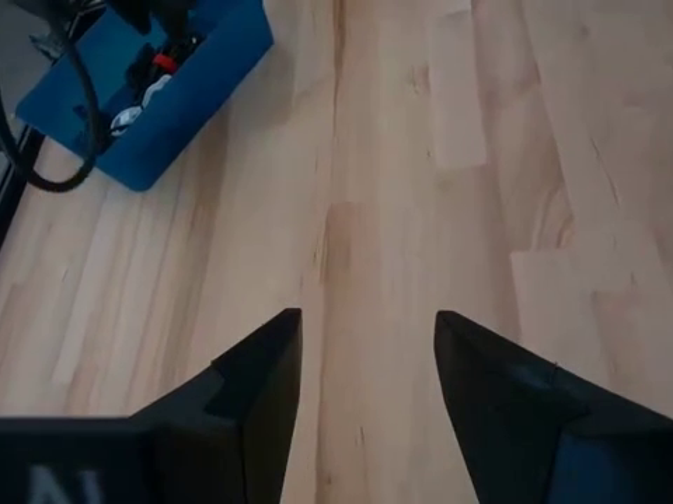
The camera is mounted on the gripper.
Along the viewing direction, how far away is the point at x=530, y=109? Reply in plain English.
Roughly 15.0 inches.

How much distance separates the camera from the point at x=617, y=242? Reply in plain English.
About 12.3 inches.

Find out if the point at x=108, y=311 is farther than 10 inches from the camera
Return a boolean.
True

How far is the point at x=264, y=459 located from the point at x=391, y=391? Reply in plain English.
~10.1 inches

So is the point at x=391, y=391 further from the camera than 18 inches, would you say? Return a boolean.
False

